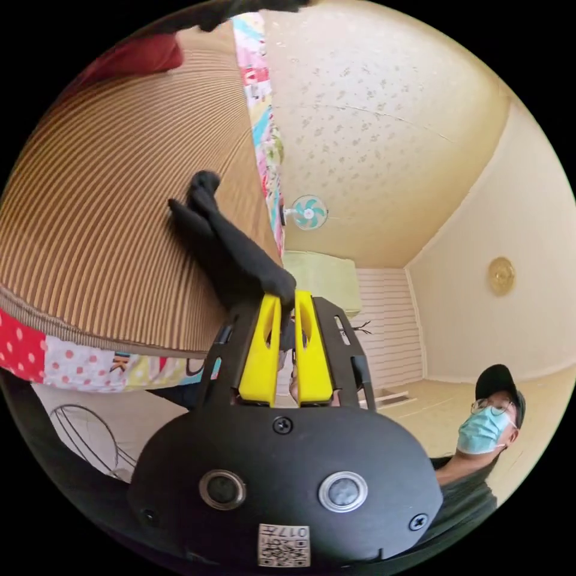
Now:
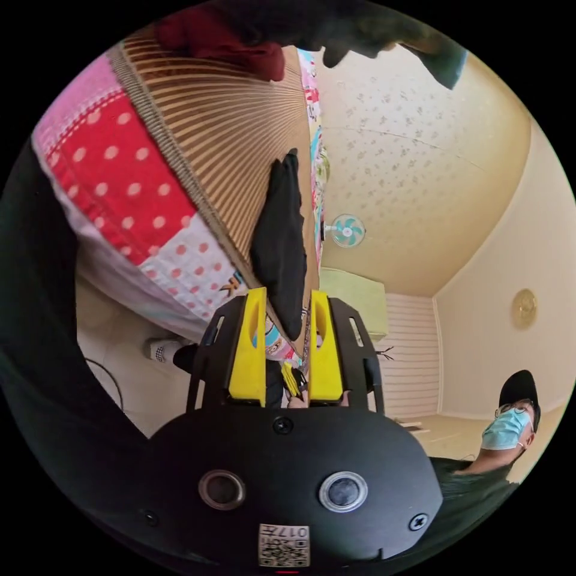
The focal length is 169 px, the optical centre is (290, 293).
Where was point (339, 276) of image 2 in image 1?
[307, 258]
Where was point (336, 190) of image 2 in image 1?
[291, 171]
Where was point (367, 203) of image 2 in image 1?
[326, 181]
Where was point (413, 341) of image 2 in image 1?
[388, 313]
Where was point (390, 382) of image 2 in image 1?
[370, 355]
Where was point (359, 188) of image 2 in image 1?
[316, 166]
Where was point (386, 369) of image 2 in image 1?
[365, 342]
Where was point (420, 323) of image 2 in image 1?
[394, 294]
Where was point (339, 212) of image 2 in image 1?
[299, 194]
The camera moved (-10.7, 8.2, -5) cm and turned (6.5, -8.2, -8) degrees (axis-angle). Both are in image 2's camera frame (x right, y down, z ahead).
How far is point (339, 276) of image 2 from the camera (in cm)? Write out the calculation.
Match in image 1: (307, 258)
Lens distortion: small
Without the rotation = (307, 258) rotated by (-6.5, 8.2, 8) degrees = (335, 281)
Disparity in y = 281 - 276 = 5 px, too small to triangulate
Depth ~ 264.5 cm
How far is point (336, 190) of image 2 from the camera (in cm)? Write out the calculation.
Match in image 1: (291, 171)
Lens distortion: too large to triangulate
Depth ~ 156.6 cm
